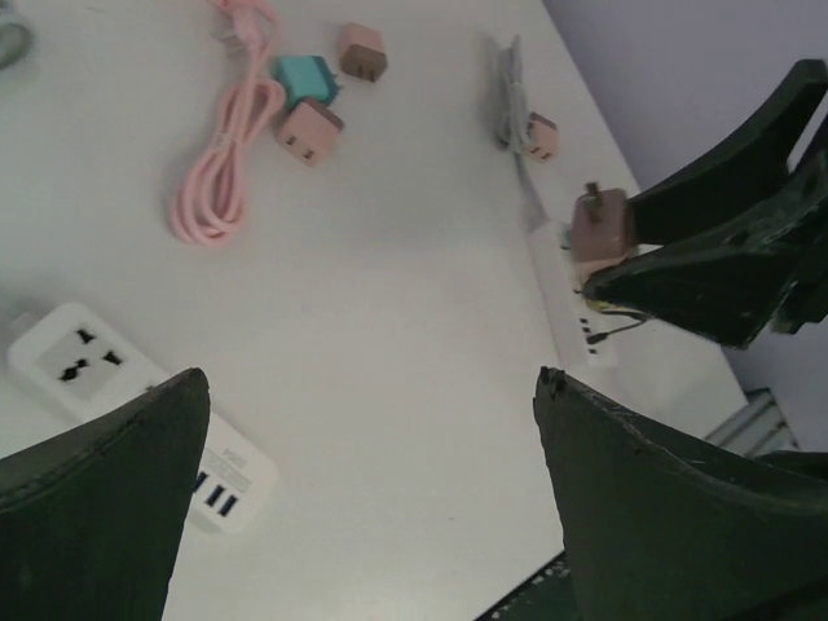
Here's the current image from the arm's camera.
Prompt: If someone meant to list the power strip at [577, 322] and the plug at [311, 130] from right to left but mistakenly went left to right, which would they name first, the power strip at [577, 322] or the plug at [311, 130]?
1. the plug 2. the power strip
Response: 1

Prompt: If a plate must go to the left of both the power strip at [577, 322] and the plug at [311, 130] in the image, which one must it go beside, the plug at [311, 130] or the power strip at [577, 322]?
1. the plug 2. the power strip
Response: 1

